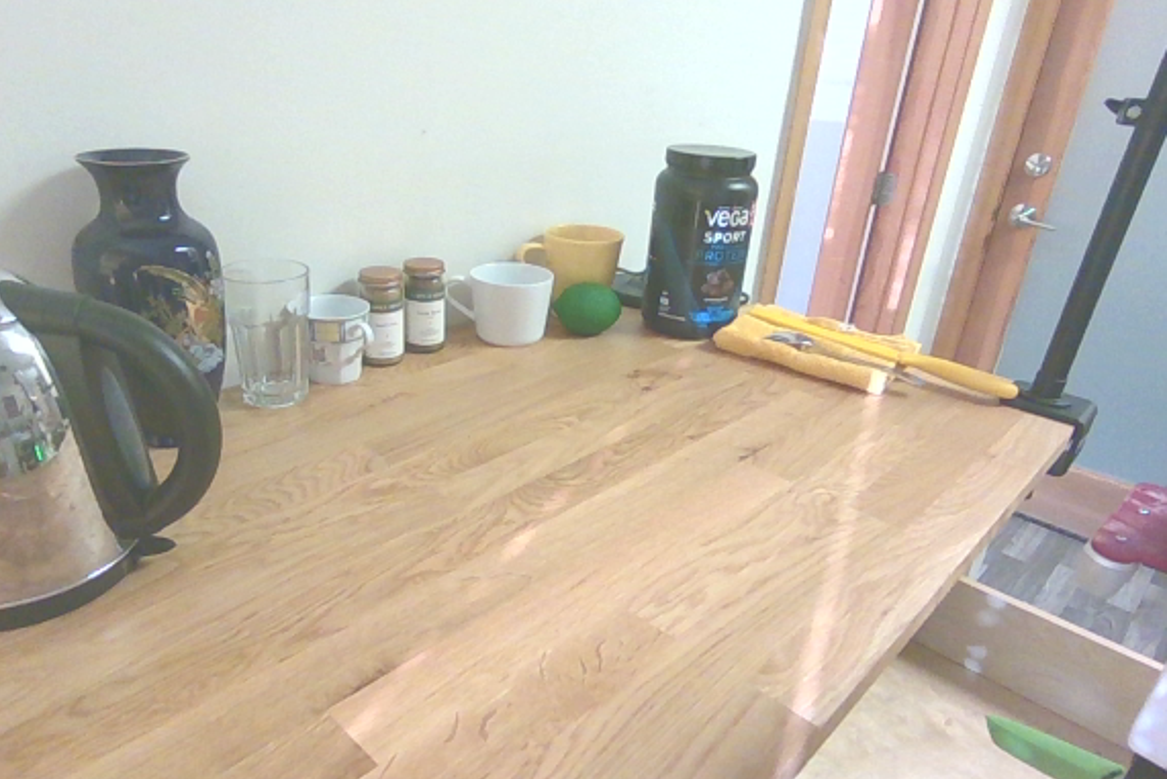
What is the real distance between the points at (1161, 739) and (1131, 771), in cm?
11.6
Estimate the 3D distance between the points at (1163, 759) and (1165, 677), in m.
0.040
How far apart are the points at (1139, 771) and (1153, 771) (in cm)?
0.8
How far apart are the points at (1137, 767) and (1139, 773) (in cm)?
0.4
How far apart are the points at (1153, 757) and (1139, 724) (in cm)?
1.5
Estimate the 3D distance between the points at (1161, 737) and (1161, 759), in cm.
1.1
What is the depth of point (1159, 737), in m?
0.369
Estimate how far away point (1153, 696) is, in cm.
37.1
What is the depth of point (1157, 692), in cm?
36.9
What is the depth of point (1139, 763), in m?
0.449
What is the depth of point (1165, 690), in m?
0.365
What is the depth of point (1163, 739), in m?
0.368
